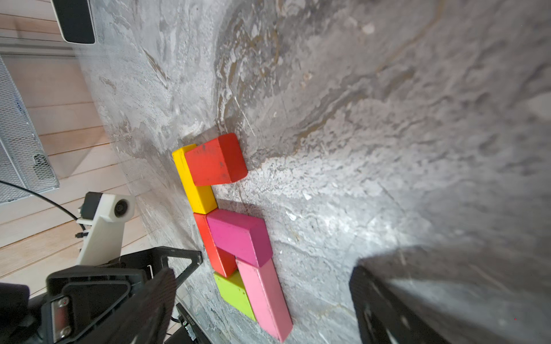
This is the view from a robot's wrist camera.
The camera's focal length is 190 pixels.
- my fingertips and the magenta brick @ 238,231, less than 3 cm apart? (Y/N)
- N
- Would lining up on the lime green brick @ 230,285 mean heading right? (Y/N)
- N
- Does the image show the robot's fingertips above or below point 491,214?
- Below
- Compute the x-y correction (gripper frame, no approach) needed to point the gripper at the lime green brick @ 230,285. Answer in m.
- 0.034 m to the left, 0.090 m down
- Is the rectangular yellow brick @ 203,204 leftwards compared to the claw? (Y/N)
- Y
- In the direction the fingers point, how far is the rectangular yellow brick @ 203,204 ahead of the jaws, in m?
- Approximately 0.082 m
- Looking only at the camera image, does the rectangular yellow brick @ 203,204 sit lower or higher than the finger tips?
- Higher
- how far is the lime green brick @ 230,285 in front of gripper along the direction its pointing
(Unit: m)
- Approximately 0.057 m
